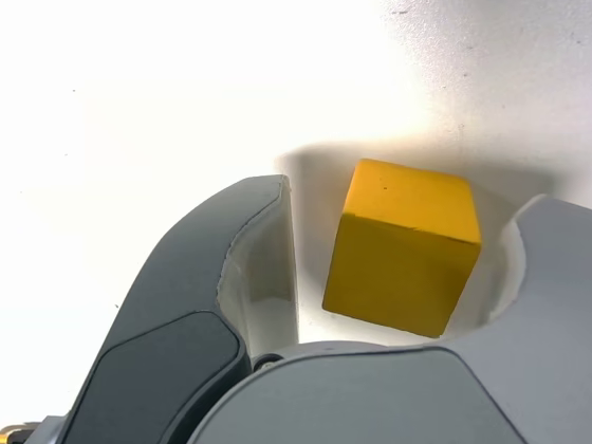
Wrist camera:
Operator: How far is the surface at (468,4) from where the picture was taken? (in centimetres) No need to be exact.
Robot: 12 centimetres
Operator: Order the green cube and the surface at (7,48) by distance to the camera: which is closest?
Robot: Not in this picture
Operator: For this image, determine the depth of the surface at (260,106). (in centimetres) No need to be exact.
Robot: 15 centimetres
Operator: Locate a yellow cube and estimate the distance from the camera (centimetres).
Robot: (405,242), 12 centimetres
